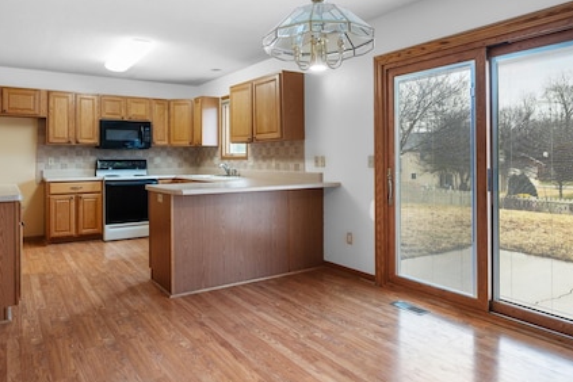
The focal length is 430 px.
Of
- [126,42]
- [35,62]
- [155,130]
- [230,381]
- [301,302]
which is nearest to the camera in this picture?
[230,381]

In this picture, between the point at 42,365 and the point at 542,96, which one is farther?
the point at 542,96

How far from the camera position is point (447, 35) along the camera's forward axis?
3.18 metres

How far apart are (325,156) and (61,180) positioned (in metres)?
3.52

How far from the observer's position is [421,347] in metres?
2.62

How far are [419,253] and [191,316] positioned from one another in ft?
6.19

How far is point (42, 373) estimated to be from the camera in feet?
7.33

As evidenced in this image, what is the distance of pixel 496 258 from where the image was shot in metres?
3.13

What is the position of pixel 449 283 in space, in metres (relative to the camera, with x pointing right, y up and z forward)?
(1.25, -0.70, 3.41)

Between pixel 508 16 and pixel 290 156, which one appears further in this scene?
pixel 290 156

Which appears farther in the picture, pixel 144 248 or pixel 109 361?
pixel 144 248

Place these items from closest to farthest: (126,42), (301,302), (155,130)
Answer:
(301,302), (126,42), (155,130)

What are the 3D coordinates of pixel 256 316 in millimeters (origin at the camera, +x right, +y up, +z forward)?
(-218, -882, 3099)

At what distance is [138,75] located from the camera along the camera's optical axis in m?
6.05

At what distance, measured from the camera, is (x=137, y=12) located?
138 inches

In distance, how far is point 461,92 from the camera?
323 centimetres

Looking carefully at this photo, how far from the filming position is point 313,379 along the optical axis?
7.29 ft

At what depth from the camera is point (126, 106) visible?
240 inches

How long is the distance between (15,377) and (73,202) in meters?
3.73

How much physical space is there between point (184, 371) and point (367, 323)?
4.23 ft

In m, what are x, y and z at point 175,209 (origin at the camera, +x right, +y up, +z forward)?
(-0.91, -0.14, 3.46)

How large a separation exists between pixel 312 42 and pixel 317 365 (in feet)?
5.52

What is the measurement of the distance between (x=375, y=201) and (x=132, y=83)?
440 cm
